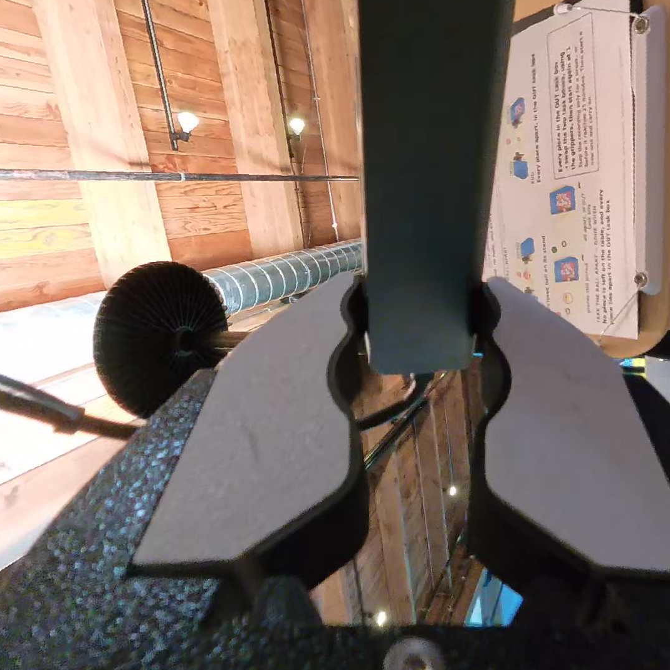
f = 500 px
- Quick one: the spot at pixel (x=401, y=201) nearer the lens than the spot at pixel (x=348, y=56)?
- yes
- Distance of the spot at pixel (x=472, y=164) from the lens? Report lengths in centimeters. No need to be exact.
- ~9 centimetres
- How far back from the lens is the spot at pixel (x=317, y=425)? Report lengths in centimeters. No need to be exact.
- ~8 centimetres
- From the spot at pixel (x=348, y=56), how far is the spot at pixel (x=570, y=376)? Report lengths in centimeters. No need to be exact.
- ~508 centimetres
